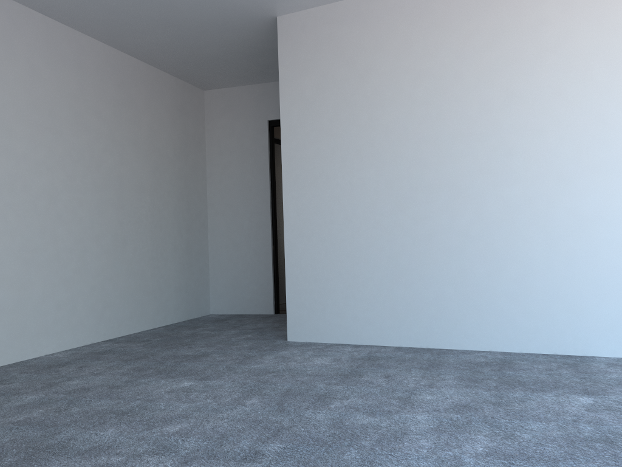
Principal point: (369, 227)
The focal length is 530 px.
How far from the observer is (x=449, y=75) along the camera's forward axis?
357 centimetres

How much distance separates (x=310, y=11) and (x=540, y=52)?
1.75 meters

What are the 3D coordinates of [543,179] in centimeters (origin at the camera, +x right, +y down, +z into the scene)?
(108, -30, 331)

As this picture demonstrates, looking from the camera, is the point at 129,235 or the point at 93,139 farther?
the point at 129,235

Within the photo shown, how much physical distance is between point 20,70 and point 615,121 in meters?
3.98

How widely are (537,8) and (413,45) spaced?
82 centimetres

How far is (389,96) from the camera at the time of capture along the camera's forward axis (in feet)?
12.3

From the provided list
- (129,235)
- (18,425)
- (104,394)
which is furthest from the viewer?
(129,235)

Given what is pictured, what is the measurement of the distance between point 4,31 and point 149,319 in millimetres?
2583

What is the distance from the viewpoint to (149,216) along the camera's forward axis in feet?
16.4

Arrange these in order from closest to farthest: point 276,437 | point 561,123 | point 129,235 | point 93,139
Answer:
point 276,437, point 561,123, point 93,139, point 129,235

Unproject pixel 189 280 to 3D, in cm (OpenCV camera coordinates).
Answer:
(-188, 54, 558)

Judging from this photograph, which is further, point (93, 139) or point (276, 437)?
point (93, 139)

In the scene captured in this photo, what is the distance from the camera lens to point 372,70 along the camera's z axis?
3803 mm

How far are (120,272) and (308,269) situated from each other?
1.80m

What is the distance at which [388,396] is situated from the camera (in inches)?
98.7

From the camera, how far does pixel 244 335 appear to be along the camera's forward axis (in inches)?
172

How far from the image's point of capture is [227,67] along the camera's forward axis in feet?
17.3

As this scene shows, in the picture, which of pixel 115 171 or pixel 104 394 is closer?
pixel 104 394

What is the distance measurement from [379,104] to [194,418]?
239 cm

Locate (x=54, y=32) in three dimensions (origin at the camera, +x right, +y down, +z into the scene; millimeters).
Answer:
(-2391, -1483, 4053)

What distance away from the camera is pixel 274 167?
5824 millimetres

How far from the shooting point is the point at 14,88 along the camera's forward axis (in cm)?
371
